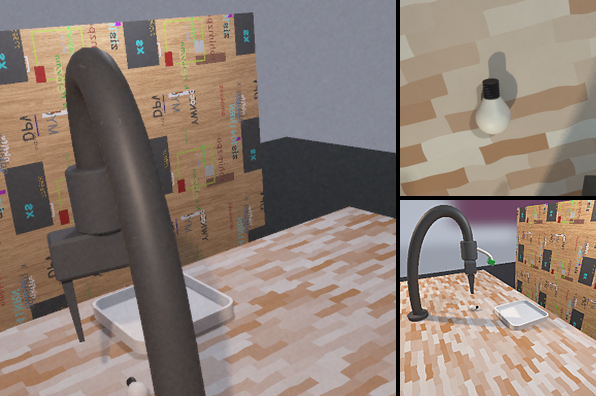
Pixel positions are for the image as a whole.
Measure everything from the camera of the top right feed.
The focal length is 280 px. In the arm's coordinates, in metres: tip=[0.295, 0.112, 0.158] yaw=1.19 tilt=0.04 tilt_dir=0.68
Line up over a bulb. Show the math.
Bulb: pixel (492, 109)
Going straight down, the gripper lands at: (487, 115)
Gap right in the picture ~ 0.004 m
Gap up in the picture ~ 0.005 m
Picture right, in the arm's axes = (cos(yaw), sin(yaw)) = (cos(1.19), sin(1.19)) = (0.372, 0.928)
Picture up, in the arm's axes = (-sin(yaw), cos(yaw)) = (-0.928, 0.372)
Move = gap right * picture right + gap up * picture up = 0.004 * (0.372, 0.928) + 0.005 * (-0.928, 0.372) = (-0.003, 0.006) m
Goal = tip + move = (0.295, 0.112) + (-0.003, 0.006) = (0.292, 0.118) m
Length of the move = sqrt((-0.003)**2 + 0.006**2) = 0.007 m
Lined up to begin with (within 0.02 m)? 0.007 < 0.02, so yes
